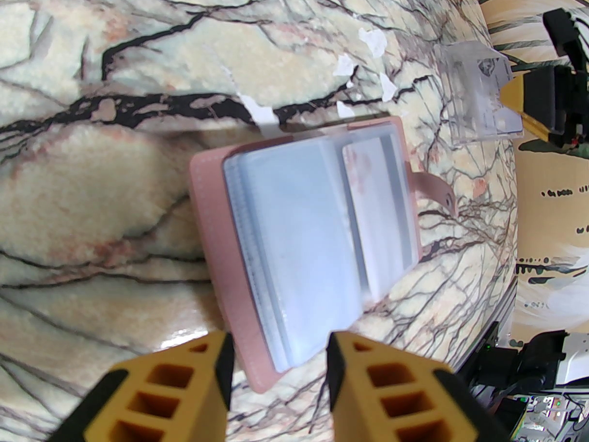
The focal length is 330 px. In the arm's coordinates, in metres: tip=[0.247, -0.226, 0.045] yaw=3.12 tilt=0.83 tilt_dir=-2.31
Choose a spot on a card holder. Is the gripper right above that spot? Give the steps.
Card holder: at (310, 236)
Where the gripper would land: (218, 312)
Offset right in the image: about 0.042 m
Offset up in the image: about 0.029 m
Image right, in the arm's axes = (cos(yaw), sin(yaw)) = (cos(3.12), sin(3.12)) = (-1.000, 0.022)
Image up, in the arm's axes = (-sin(yaw), cos(yaw)) = (-0.022, -1.000)
Move = offset right * image right + offset up * image up = 0.042 * (-1.000, 0.022) + 0.029 * (-0.022, -1.000) = (-0.043, -0.028) m
Target = tip + move = (0.247, -0.226) + (-0.043, -0.028) = (0.204, -0.254) m
Distance to move = sqrt((-0.043)^2 + (-0.028)^2) = 0.051 m
Lined up (within 0.02 m)? 0.051 >= 0.02, so no
